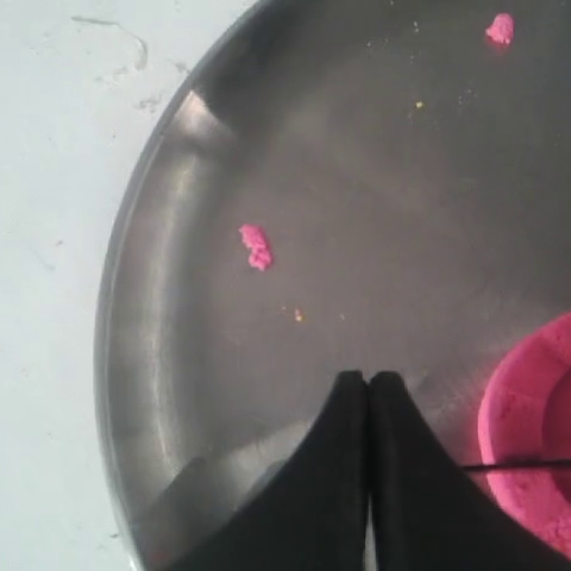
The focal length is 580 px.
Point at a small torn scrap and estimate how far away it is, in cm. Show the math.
Pixel: (252, 237)
Opposite edges: (250, 225), (263, 269)
Size in pixels = sqrt((263 - 250)**2 + (269 - 225)**2) = 46 px
Actual size ~ 1.4 cm
Distance from the camera = focal length * actual size / size in pixels = 580 * 1.4 / 46 = 17.7 cm
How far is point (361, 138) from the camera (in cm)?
18.5
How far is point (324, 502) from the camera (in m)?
0.072
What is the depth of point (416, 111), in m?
0.187
